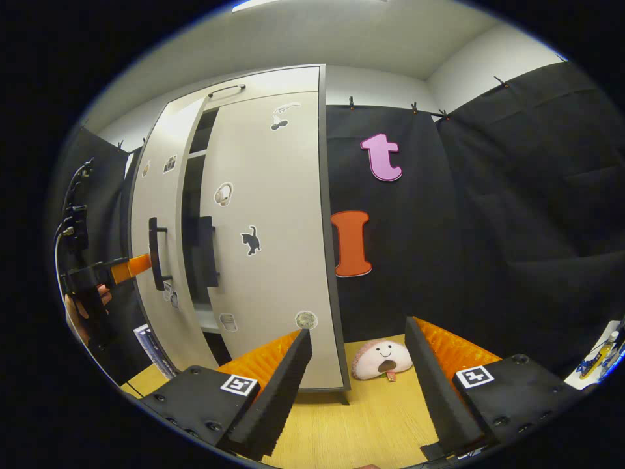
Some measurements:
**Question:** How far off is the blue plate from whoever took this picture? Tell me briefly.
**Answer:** The camera can't see the blue plate from here.

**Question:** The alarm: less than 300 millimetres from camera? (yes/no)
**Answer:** I'd need a view that shows the alarm, and this one doesn't.

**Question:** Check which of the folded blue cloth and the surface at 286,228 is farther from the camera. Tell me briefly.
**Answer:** I can't spot any folded blue cloth.

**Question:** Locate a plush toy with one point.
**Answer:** 381,359

